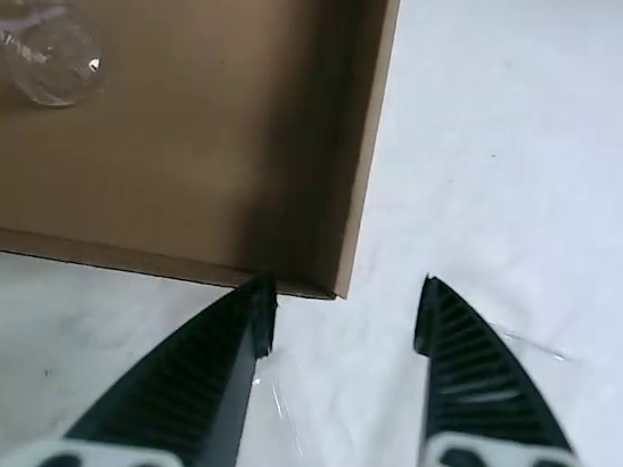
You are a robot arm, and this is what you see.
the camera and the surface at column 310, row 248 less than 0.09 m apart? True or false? false
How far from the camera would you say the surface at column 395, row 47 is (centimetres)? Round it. 22 cm
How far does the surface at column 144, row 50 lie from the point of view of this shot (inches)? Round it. 9 in
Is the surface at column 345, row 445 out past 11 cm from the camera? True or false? true
